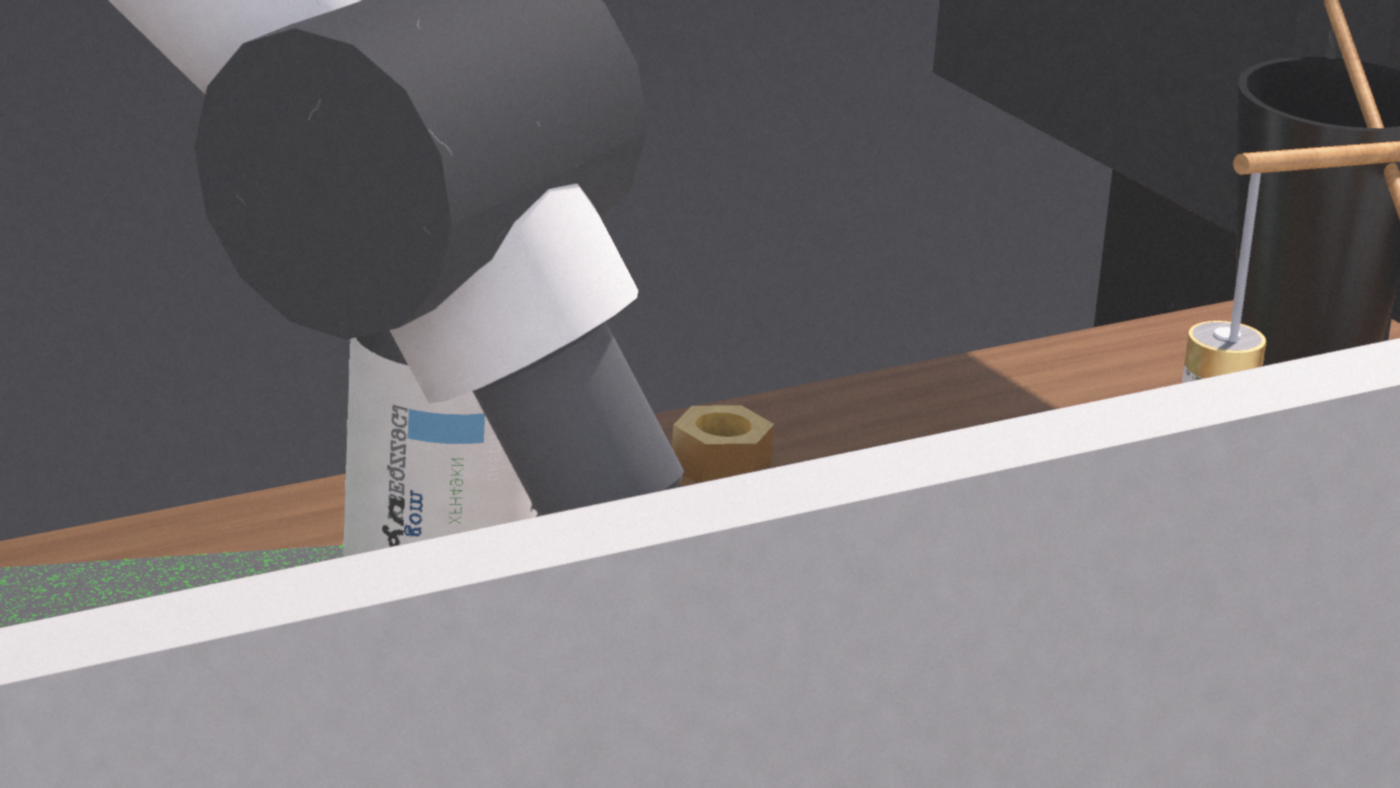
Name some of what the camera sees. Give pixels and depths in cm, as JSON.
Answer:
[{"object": "cup", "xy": [1317, 214], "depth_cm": 143.2}]

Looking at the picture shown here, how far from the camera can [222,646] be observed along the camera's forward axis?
0.736 meters

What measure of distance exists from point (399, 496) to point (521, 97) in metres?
0.341

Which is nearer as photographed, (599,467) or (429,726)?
(429,726)

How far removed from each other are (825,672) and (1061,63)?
3.328ft

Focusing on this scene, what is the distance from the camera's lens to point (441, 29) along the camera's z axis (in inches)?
44.34

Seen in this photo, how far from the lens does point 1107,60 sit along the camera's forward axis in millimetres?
1775

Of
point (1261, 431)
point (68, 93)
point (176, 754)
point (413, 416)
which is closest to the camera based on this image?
point (176, 754)

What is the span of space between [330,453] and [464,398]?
178.0 centimetres

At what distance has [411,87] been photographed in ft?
3.604

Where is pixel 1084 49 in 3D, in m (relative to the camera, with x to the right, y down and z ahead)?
(0.175, -0.157, 1.787)

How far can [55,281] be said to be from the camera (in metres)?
3.468

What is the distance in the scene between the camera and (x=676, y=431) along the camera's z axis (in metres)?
1.701

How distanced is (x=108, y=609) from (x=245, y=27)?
43.0 centimetres

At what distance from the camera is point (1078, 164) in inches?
153.57

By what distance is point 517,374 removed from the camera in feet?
3.784

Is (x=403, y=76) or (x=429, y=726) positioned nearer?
(x=429, y=726)

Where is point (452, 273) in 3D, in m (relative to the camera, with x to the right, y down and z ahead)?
(-0.070, -0.034, 1.118)
